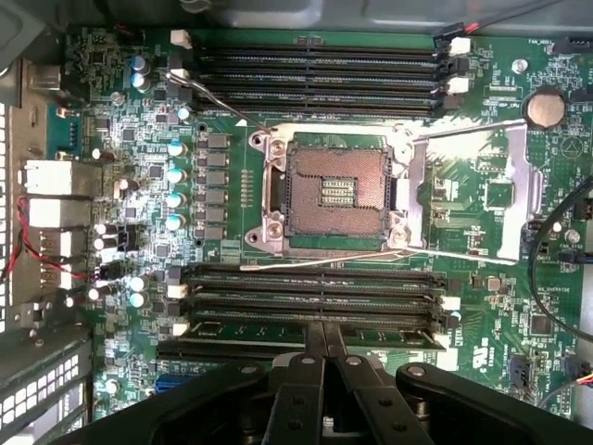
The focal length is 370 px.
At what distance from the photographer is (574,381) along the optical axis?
0.198 m

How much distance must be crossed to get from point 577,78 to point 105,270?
0.283 m

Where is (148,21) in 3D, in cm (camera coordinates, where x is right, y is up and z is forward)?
(-8.2, 11.4, 20.2)

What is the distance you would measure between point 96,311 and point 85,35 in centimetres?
16.2

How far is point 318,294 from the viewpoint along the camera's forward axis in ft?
0.683

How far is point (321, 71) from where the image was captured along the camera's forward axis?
204 millimetres

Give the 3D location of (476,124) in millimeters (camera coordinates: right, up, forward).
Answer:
(102, 57, 204)

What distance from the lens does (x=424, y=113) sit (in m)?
0.202

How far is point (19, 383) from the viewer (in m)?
0.163

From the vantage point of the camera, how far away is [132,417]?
0.258ft

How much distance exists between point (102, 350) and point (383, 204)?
0.615ft

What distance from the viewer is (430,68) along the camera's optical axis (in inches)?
7.90

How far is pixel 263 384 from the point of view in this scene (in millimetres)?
100

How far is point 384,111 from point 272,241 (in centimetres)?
9.6

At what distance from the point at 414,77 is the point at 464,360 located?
0.164 meters

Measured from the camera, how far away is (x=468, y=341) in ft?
0.688

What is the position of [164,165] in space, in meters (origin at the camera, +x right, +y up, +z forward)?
(-0.076, 0.036, 0.212)

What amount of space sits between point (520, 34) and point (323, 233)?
0.155 metres
